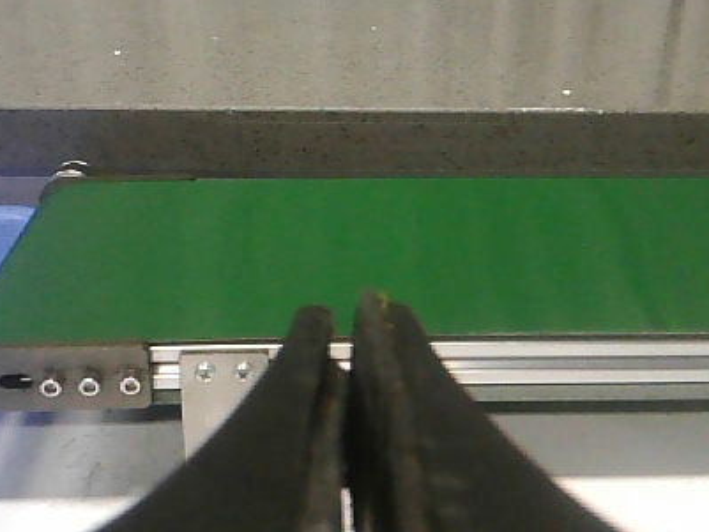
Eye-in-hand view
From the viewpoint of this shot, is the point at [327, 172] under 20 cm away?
No
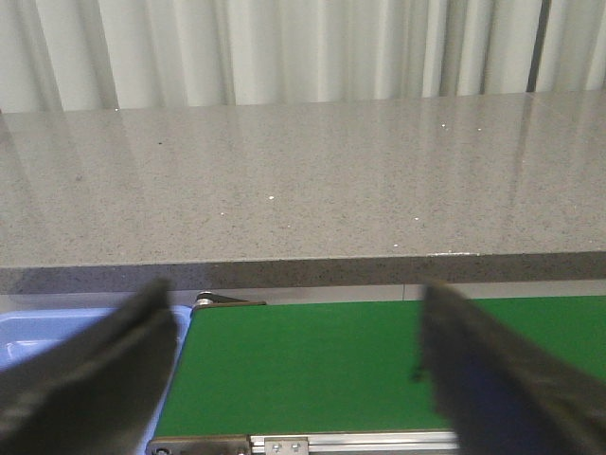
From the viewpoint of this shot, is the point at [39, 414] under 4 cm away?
No
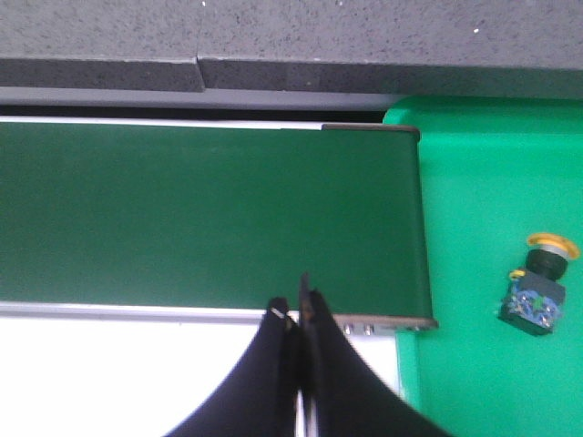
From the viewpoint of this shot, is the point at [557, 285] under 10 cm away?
No
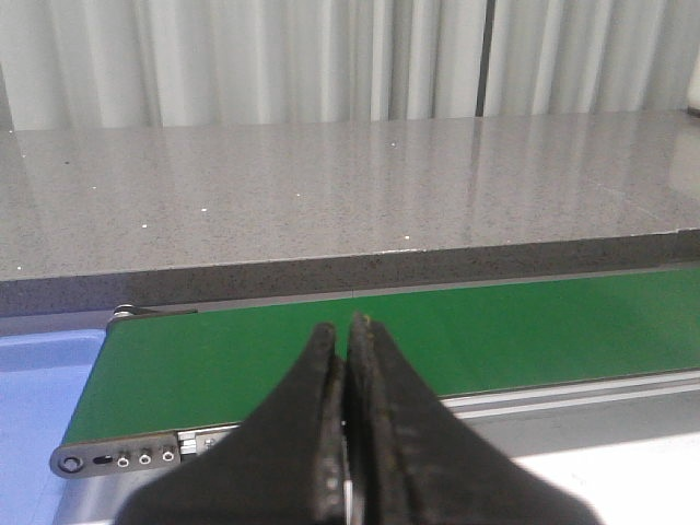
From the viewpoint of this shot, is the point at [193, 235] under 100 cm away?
Yes
